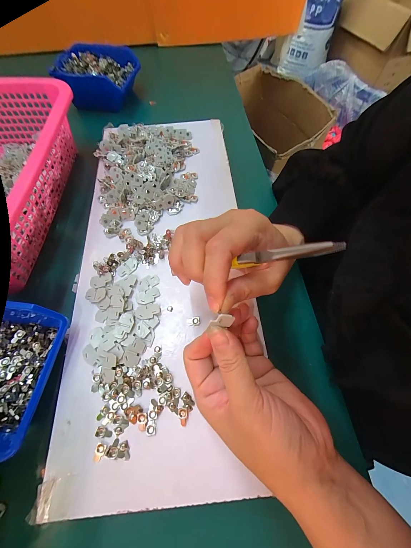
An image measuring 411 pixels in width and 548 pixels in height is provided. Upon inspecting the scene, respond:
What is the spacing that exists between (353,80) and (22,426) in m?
1.626

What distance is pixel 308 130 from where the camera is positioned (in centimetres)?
86.1

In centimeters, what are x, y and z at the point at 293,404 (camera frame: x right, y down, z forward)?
(6.6, 9.8, 15.9)

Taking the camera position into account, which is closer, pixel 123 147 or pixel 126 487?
pixel 126 487

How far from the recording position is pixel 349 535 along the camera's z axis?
122mm

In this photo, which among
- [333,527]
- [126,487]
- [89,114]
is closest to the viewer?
[333,527]

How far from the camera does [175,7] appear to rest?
1.299 feet

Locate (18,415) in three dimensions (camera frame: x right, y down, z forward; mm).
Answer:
(-173, 131, 197)

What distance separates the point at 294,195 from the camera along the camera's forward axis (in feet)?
0.893

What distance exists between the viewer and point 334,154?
0.261 m

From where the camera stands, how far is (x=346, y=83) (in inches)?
41.18

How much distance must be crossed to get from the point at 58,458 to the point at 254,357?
0.622 ft

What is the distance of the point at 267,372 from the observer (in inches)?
7.33

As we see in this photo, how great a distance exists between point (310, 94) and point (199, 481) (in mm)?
1076

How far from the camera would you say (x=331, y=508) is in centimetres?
12.4

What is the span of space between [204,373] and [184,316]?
0.077 m

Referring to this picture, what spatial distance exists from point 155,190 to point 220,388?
0.254 meters

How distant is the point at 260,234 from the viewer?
0.507ft

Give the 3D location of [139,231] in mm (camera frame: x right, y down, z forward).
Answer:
(-87, -56, 279)

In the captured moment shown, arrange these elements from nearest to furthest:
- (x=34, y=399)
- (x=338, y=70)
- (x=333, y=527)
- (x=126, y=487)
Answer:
(x=333, y=527) → (x=126, y=487) → (x=34, y=399) → (x=338, y=70)

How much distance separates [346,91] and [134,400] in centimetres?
155.0

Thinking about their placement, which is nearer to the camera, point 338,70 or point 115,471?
point 115,471

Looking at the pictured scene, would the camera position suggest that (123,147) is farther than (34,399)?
Yes
